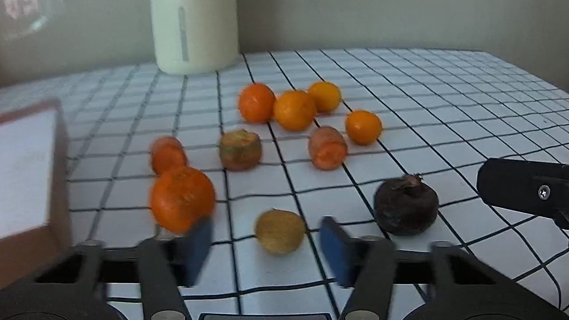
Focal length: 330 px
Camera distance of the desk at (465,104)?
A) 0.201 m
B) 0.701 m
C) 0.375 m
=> C
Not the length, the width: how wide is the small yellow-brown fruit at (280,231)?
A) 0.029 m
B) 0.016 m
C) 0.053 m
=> A
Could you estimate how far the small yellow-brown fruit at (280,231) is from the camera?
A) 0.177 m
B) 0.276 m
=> A
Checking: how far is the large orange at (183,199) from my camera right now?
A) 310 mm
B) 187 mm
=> B
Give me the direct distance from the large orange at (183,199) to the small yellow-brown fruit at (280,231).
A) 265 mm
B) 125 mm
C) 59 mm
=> C
